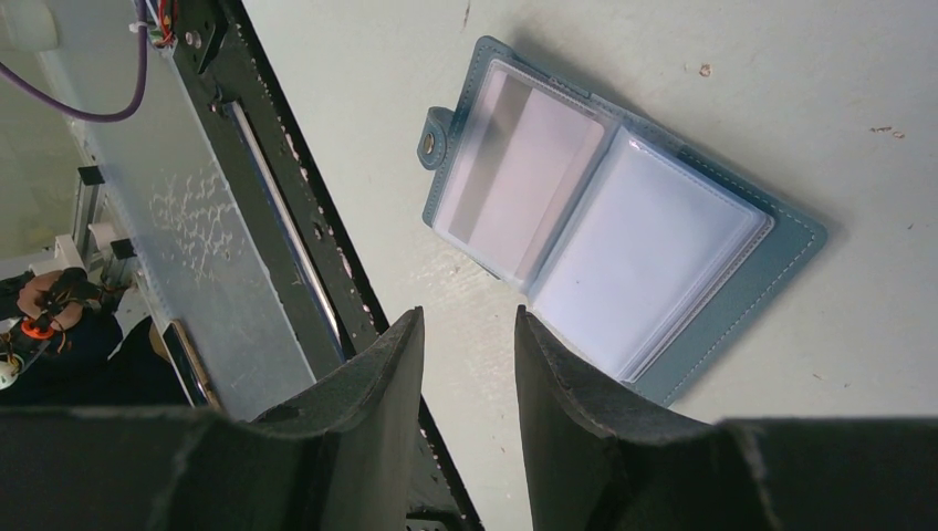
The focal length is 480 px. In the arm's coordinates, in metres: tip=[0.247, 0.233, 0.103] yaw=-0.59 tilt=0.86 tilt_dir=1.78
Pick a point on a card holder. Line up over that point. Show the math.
Card holder: at (619, 221)
Going straight down, the gripper lands at: (586, 258)
Offset right in the picture ~ 0.014 m
Offset up in the picture ~ 0.019 m
Picture right, in the arm's axes = (cos(yaw), sin(yaw)) = (cos(-0.59), sin(-0.59)) = (0.831, -0.556)
Picture up, in the arm's axes = (-sin(yaw), cos(yaw)) = (0.556, 0.831)
Move = offset right * picture right + offset up * picture up = 0.014 * (0.831, -0.556) + 0.019 * (0.556, 0.831) = (0.022, 0.008) m
Target = tip + move = (0.247, 0.233) + (0.022, 0.008) = (0.269, 0.241) m
Distance to move = sqrt(0.022**2 + 0.008**2) = 0.023 m
Already lined up (within 0.02 m)? 0.023 >= 0.02, so no
